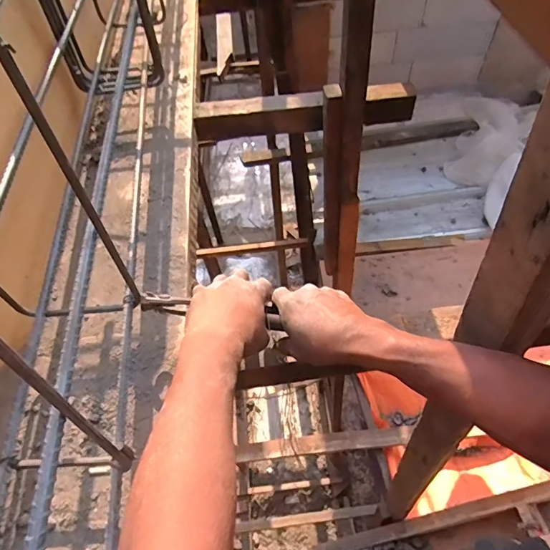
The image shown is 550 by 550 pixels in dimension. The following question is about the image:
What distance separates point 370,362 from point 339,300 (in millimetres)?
77

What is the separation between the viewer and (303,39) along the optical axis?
2016 mm

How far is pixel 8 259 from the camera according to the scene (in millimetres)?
548

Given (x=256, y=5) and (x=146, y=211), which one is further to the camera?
(x=256, y=5)

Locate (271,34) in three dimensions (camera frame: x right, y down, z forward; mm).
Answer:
(-12, -734, 1312)

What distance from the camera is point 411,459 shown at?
837 millimetres

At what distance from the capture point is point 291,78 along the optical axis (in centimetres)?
137.8

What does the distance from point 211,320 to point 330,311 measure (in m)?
0.122

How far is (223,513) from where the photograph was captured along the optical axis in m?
0.278

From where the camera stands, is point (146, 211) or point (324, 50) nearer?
point (146, 211)

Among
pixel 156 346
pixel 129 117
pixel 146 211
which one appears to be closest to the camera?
pixel 156 346

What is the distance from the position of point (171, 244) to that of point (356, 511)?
47.02 inches

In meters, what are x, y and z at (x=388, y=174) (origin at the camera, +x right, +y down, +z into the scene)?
(0.592, -0.525, 2.247)

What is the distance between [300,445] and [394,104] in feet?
3.696

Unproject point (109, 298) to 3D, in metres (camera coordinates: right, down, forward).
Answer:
(-0.236, 0.034, 0.612)

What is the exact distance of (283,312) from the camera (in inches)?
18.27

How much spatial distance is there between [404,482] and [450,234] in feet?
4.223

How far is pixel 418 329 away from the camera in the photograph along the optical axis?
0.564 meters

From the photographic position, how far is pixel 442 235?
1936 mm

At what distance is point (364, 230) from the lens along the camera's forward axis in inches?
81.81

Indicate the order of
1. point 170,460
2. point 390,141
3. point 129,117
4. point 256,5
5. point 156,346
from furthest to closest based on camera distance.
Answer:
1. point 390,141
2. point 256,5
3. point 129,117
4. point 156,346
5. point 170,460

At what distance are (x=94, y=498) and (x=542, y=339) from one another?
1.982ft

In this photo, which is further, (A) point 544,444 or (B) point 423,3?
(B) point 423,3
